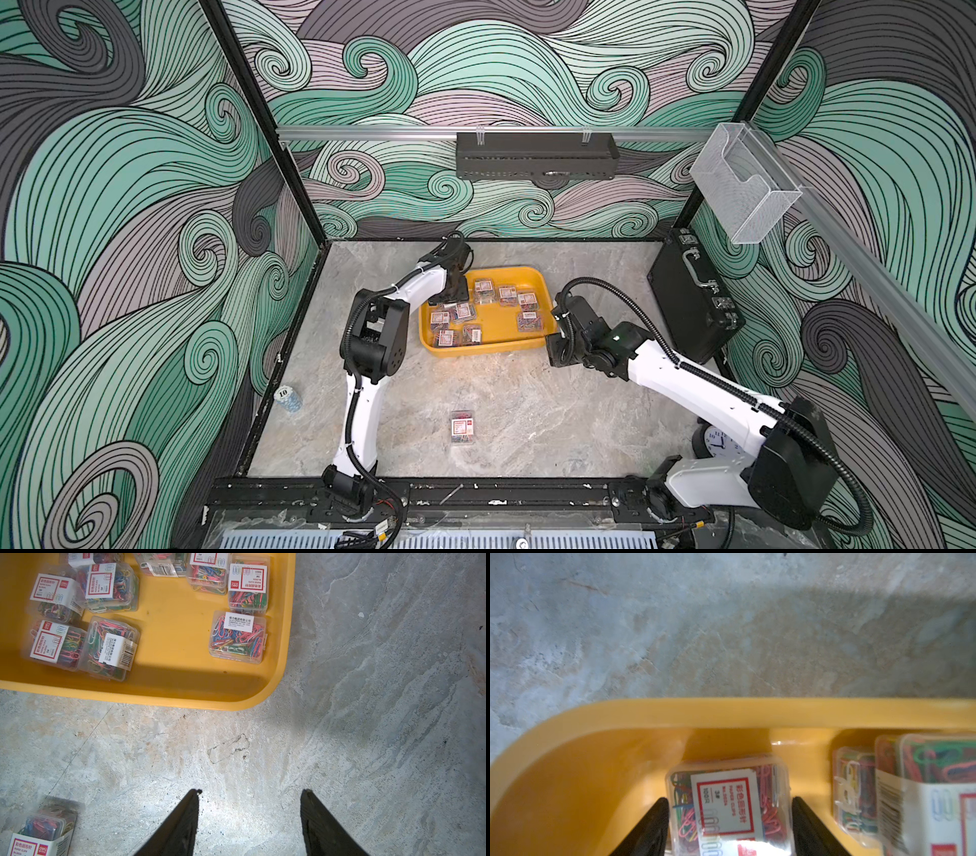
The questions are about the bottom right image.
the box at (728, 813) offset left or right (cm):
left 0.1
